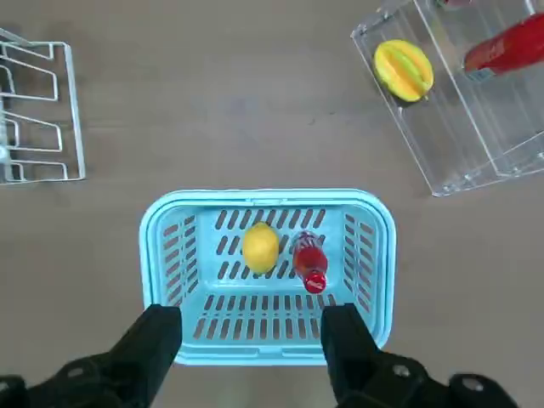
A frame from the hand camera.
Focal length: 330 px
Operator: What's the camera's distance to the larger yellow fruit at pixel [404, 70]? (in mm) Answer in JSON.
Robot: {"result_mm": 488}
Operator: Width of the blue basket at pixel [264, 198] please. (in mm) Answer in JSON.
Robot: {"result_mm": 231}
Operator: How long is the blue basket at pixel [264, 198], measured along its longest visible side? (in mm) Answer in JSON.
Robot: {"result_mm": 324}
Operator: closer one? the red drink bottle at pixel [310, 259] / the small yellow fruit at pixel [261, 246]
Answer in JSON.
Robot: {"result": "red drink bottle"}
